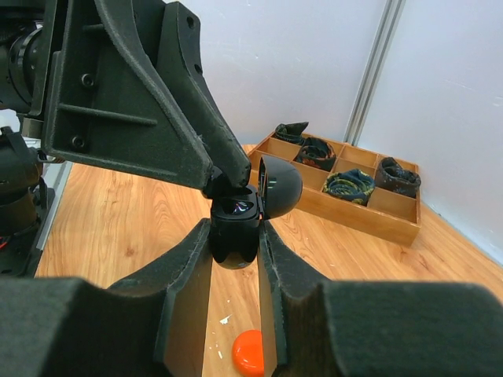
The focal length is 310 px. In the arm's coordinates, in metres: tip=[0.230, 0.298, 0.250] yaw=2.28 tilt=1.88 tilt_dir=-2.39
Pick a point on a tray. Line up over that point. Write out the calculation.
Tray: pixel (390, 217)
Where the gripper would land: (235, 226)
Offset right in the picture ≈ 0.276 m
Offset up in the picture ≈ 0.292 m
Picture right, in the arm's axes = (cos(yaw), sin(yaw)) = (cos(2.28), sin(2.28)) = (-0.651, 0.759)
Picture up, in the arm's axes = (-sin(yaw), cos(yaw)) = (-0.759, -0.651)
Move = offset right × picture right + offset up × picture up = 0.276 × (-0.651, 0.759) + 0.292 × (-0.759, -0.651) = (-0.401, 0.019) m
Target = tip + move = (0.230, 0.298) + (-0.401, 0.019) = (-0.171, 0.317) m
Length of the move = √((-0.401)² + 0.019²) = 0.401 m
Lined up to begin with (within 0.02 m)? 0.401 ≥ 0.02, so no
